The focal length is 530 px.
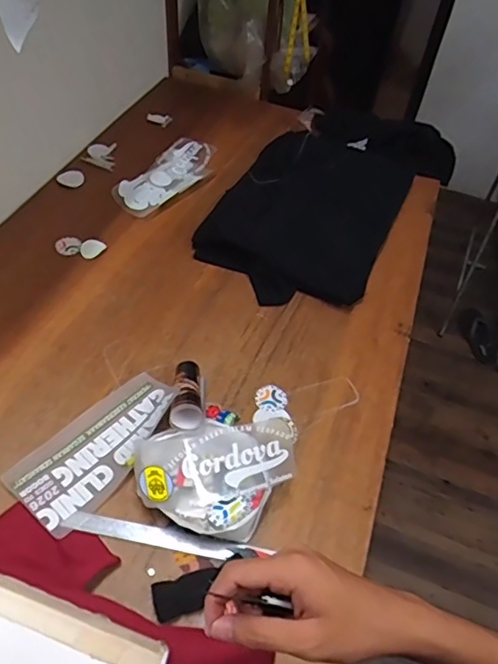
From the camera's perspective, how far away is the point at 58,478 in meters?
0.80

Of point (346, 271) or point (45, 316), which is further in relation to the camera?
point (346, 271)

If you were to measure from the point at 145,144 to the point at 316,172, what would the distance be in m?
0.47

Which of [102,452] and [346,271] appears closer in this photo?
[102,452]

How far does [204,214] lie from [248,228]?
118 millimetres

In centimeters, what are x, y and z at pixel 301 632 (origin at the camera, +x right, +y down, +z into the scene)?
(3.4, 19.3, 34.2)

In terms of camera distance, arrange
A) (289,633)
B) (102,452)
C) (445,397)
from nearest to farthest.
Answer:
(289,633) → (102,452) → (445,397)

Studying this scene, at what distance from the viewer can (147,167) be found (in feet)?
4.36

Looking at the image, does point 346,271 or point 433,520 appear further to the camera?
point 433,520

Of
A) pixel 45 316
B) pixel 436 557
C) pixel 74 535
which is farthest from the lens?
pixel 436 557

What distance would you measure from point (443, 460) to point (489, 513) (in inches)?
8.20

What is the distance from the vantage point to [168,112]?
59.47 inches

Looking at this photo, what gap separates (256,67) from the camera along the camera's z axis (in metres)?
1.57

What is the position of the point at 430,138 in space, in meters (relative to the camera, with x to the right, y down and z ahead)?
(0.484, -0.515, 1.415)

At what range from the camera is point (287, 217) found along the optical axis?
1129 millimetres

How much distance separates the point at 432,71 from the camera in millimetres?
2338

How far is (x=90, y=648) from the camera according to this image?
0.52m

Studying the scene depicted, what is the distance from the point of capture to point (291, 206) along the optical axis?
1144mm

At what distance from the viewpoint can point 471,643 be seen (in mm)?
356

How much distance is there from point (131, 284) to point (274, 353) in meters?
0.33

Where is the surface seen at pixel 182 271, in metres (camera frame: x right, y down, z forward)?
(-0.139, -0.127, 1.115)

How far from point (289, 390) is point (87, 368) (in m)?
0.36

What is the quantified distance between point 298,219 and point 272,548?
25.52 inches
